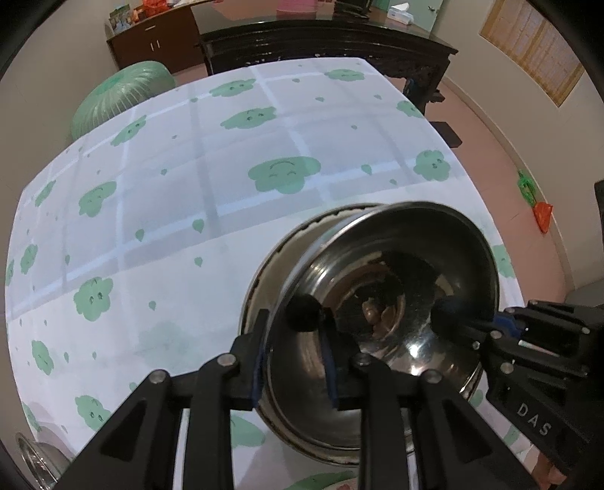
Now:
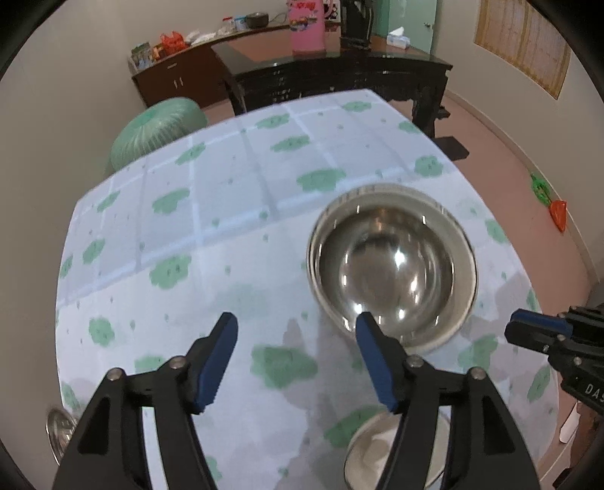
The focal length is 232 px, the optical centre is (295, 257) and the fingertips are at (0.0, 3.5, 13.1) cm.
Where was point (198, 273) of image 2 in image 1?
[120, 304]
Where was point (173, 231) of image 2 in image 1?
[95, 241]
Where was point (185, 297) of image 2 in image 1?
[109, 334]
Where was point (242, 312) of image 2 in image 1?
[170, 362]
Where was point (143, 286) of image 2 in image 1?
[70, 312]
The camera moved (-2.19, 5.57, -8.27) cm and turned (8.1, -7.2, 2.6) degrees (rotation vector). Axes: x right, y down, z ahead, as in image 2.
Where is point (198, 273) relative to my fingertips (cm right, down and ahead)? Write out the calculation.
In image 1: (120, 304)
Lens distortion: too large to triangulate
Estimated depth ≈ 25.9 cm
Right of the camera ≈ -11.6 cm
Down from the camera ≈ 1.9 cm
From the fingertips = (right, down, depth) - fingertips = (-11.6, 1.9, 25.9) - (0.0, 3.5, 13.1) = (-11.6, -1.6, 12.8) cm
If I closed now, would that point be between the fingertips? no
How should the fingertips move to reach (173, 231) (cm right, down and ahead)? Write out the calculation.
In image 1: (95, 241)
Lens distortion: large, but it has little effect on this depth
Corrected for the turn = (95, 241) rotated by (-8.1, 7.2, -2.6) degrees = (141, 282)
Shift in y = 282 - 231 = 51 px
Pixels from centre = 282 - 257 = 25 px
Depth = (focal length · move down - pixels from centre · move ahead) / shift = (232 · 5.57 - 25 · (-8.27)) / 51 = (1292.24 - (-206.75)) / 51 = 1498.99 / 51 = 29.4 cm
Right of the camera ≈ -17.4 cm
Down from the camera ≈ -3.7 cm
From the fingertips = (right, down, depth) - fingertips = (-17.4, -3.7, 29.4) - (0.0, 3.5, 13.1) = (-17.4, -7.2, 16.3) cm
If I closed now, would that point be between the fingertips? no
